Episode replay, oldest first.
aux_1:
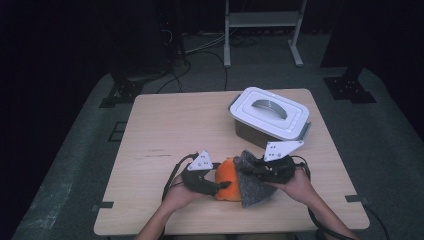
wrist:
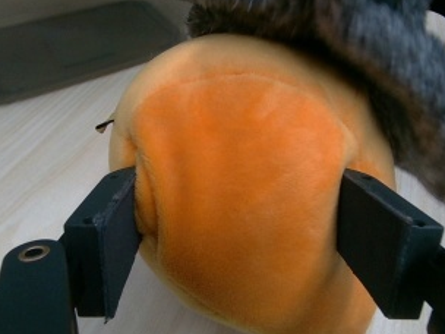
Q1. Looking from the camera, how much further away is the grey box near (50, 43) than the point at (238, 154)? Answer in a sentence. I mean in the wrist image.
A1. The distance from the camera to the grey box near (50, 43) exceeds that to the point at (238, 154) by 14.0 centimeters.

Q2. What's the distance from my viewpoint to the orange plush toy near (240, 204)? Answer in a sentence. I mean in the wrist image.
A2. In camera coordinates, the orange plush toy near (240, 204) has a depth of 7.9 centimeters.

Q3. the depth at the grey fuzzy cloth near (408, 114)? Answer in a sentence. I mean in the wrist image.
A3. The grey fuzzy cloth near (408, 114) appears at a camera distance of 9.9 centimeters.

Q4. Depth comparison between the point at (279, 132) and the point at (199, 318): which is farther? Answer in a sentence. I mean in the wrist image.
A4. When the point at (279, 132) and the point at (199, 318) are compared by camera distance, the farther is the point at (199, 318).

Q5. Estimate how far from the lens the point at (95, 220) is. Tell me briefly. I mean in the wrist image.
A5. The point at (95, 220) sits 6.6 centimeters from the camera.

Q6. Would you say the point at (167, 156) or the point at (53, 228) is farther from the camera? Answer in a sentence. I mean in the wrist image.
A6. Comparing how far the point at (167, 156) and the point at (53, 228) are from the camera, the farther is the point at (53, 228).

